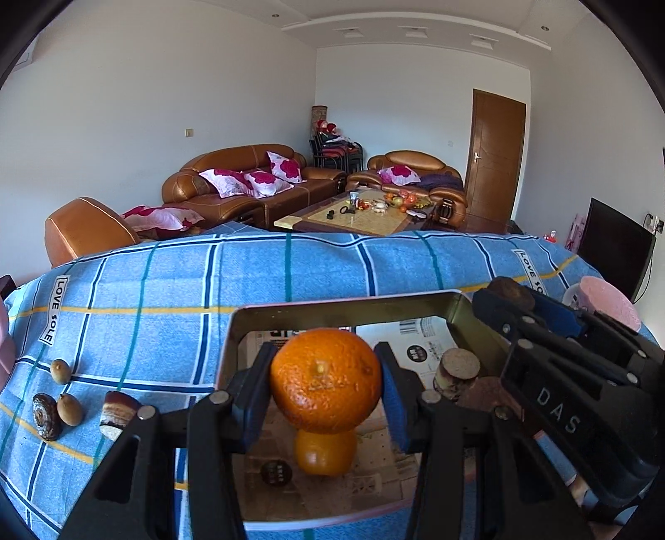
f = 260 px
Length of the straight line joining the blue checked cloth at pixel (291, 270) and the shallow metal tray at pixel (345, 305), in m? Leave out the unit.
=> 0.069
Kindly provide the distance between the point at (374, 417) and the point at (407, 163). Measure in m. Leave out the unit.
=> 3.739
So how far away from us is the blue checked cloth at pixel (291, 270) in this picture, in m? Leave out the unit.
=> 0.241
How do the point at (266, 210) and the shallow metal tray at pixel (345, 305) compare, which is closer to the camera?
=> shallow metal tray at pixel (345, 305)
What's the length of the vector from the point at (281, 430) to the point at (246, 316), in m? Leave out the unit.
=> 0.090
